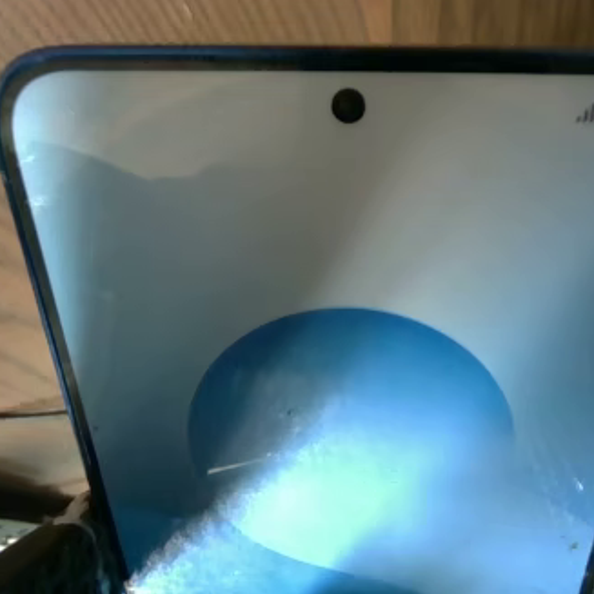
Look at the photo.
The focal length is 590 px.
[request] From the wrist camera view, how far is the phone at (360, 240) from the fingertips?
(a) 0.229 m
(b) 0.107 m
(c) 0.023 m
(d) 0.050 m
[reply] d
